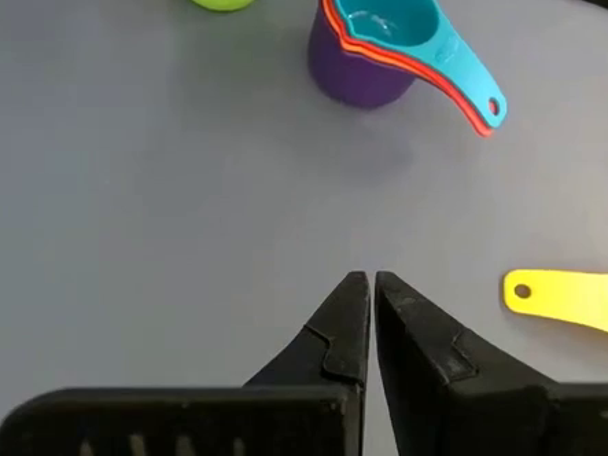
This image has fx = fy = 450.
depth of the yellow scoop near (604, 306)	0.273 m
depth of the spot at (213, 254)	0.250 m
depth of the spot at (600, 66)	0.399 m
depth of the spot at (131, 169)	0.258 m
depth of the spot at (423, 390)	0.067 m
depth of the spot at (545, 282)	0.279 m
